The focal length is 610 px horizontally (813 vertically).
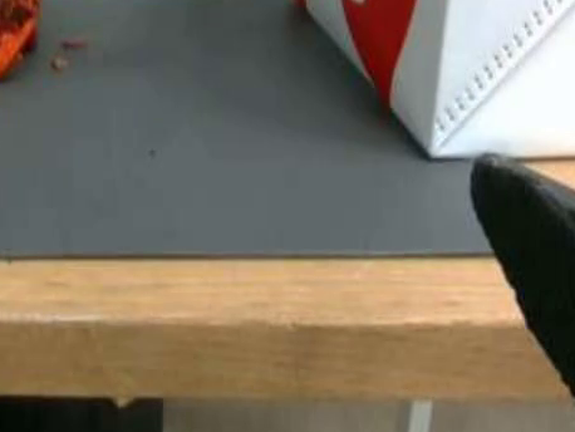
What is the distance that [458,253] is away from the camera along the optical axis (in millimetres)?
218

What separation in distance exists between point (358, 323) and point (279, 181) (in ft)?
0.254

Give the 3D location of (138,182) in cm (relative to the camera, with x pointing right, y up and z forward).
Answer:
(-6.1, 1.0, 24.5)

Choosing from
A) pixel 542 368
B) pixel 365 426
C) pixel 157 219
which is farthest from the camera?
pixel 365 426

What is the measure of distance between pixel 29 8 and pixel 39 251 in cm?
24.6

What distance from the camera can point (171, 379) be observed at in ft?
0.601

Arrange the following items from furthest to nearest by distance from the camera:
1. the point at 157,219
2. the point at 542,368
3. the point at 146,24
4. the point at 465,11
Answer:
the point at 146,24 → the point at 465,11 → the point at 157,219 → the point at 542,368

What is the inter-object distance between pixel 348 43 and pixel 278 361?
0.683 feet

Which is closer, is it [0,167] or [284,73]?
[0,167]

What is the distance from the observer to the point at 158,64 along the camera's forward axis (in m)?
0.370

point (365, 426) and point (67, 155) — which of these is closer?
point (67, 155)

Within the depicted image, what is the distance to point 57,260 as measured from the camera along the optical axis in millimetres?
199

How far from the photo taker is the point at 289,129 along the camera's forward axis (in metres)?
0.295

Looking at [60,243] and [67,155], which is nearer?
[60,243]

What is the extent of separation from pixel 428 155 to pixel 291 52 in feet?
0.486

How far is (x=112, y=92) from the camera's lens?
329mm

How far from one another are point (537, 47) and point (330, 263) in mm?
122

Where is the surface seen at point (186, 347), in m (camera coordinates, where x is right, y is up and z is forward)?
(-0.030, -0.029, 0.181)

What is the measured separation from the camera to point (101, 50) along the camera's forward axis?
39.2 centimetres

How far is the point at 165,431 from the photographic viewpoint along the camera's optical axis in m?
1.255

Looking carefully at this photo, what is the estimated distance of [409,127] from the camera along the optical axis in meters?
0.290

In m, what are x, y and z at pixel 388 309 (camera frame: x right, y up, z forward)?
(0.029, -0.020, 0.192)

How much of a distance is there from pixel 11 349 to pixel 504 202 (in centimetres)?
13.7
